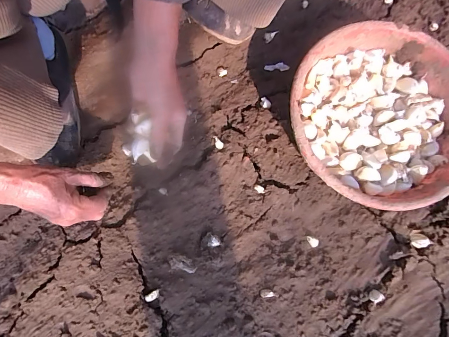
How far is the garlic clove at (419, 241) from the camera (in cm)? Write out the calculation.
Edges: (410, 242), (433, 242)
Real size ≈ 3.5 cm
Size in pixels = 433 - 410 = 23 px
Focal length ≈ 300 px
Depth = focal length · real size / size in pixels = 300 · 3.5 / 23 = 45.7 cm
